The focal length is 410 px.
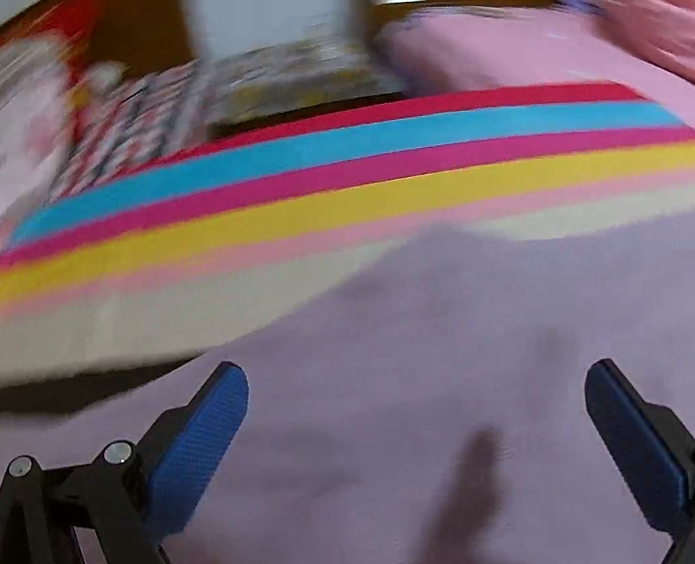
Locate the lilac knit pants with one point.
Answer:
[552,346]

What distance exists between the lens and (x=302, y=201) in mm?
281

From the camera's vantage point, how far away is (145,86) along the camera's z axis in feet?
3.604

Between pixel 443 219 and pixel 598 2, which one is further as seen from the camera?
pixel 598 2

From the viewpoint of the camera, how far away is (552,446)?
13.3 centimetres

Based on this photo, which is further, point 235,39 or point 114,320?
point 235,39

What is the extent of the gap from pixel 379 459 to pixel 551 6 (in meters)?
1.536

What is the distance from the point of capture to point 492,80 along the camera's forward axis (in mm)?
667

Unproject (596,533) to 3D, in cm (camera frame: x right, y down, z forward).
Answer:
(8.3, 9.4, 10.7)

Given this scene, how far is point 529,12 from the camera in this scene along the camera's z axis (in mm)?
989

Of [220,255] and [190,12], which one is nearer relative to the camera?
[220,255]

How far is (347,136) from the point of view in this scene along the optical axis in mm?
333

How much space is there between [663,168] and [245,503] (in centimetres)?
36.1

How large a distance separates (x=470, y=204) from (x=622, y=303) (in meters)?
0.119

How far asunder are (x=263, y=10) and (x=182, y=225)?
48.11 inches

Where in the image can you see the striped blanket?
[352,173]

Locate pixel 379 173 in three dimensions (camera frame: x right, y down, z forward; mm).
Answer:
(22, -78, 289)

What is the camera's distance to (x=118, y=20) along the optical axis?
99.1cm

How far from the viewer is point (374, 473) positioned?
0.141 meters
